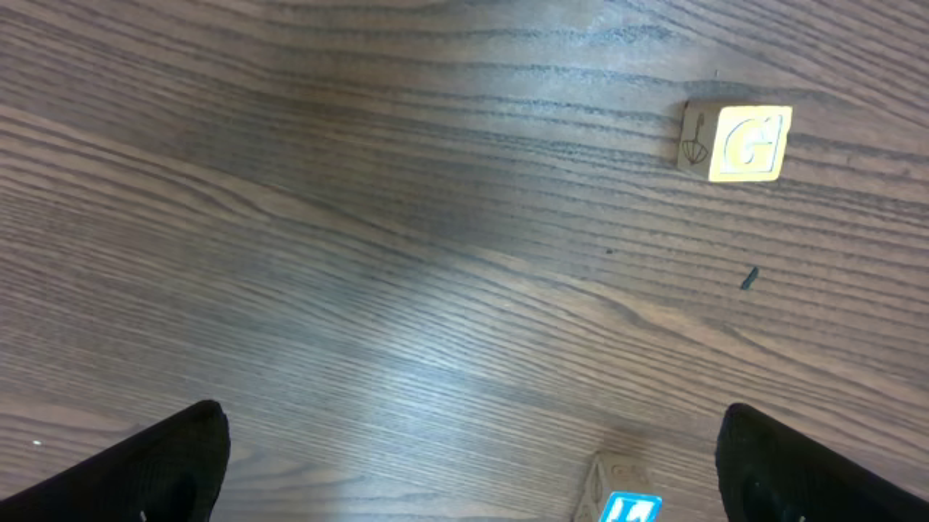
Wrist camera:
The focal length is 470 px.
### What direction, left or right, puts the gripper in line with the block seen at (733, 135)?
right

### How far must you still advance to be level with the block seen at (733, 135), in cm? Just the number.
12

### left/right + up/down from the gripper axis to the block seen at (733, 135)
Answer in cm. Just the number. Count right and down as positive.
[11, -4]

